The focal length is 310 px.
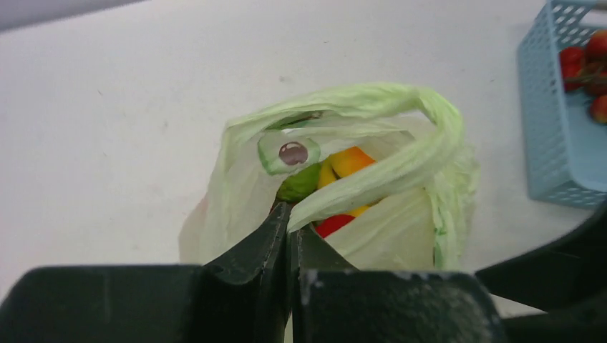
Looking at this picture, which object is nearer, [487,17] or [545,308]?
[545,308]

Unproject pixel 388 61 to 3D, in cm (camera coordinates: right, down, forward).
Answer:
(13.9, -18.3, 49.6)

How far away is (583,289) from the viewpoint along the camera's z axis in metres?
0.22

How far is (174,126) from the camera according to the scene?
46.3 cm

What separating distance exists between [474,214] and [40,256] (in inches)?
22.19

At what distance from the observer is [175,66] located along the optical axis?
0.51 metres

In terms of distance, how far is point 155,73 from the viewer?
502mm

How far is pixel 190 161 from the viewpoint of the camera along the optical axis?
1.445 feet

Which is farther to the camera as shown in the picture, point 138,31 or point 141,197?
point 138,31

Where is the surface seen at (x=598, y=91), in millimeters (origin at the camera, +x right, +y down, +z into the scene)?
(416, -118, 429)

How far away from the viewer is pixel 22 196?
428 millimetres

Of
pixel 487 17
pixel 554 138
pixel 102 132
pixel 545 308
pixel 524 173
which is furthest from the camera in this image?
pixel 487 17

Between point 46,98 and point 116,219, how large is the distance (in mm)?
256

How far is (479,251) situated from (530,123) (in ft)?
0.65

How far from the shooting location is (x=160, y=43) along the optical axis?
527 mm

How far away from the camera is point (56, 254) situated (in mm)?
396

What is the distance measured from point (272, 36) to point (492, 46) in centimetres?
36.5

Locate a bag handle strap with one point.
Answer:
(386,171)
